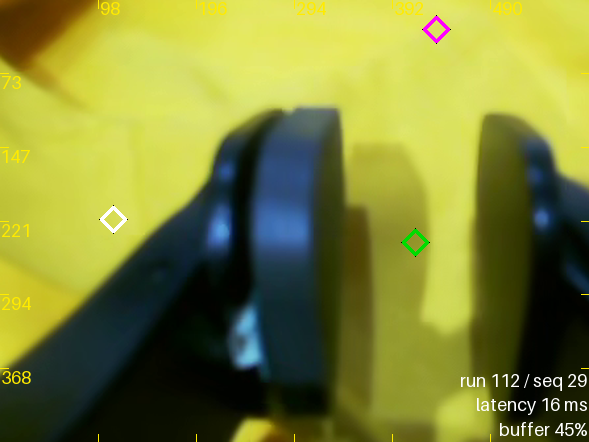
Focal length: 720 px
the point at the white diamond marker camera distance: 0.173 metres
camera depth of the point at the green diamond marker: 0.171 metres
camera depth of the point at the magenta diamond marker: 0.173 metres
